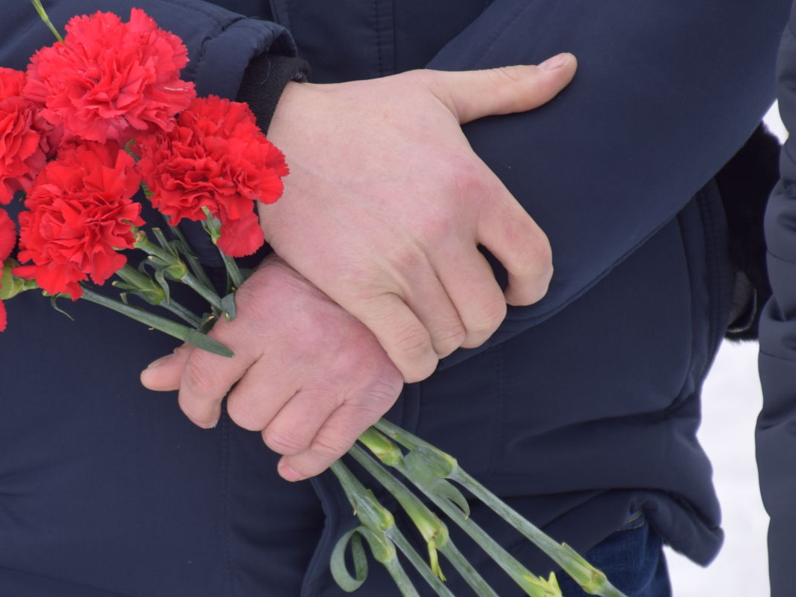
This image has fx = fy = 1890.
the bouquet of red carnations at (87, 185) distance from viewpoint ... 33.7 in
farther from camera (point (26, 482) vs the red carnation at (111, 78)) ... Point (26, 482)
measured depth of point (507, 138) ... 38.8 in
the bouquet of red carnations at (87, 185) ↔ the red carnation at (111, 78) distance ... 2.0 in
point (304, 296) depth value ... 37.4 in
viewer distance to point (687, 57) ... 39.5 in
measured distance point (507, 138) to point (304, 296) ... 5.5 in
